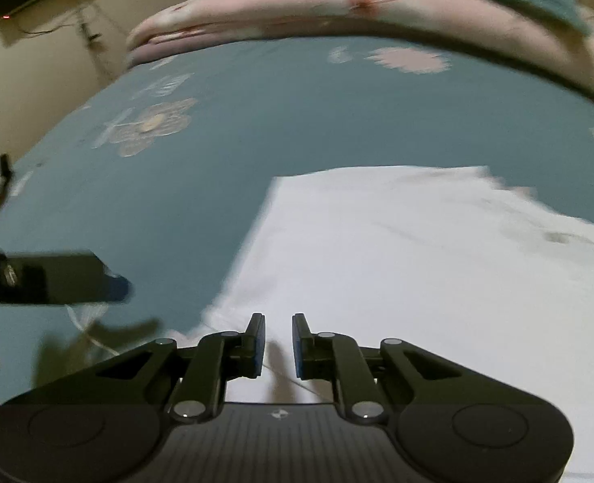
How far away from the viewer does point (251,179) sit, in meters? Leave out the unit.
0.310
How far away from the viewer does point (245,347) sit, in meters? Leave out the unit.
0.093
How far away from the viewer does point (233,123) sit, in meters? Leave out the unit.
0.398
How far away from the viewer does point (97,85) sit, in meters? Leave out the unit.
1.269
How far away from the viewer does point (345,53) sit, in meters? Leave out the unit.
0.512
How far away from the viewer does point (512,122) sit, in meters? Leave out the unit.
0.307
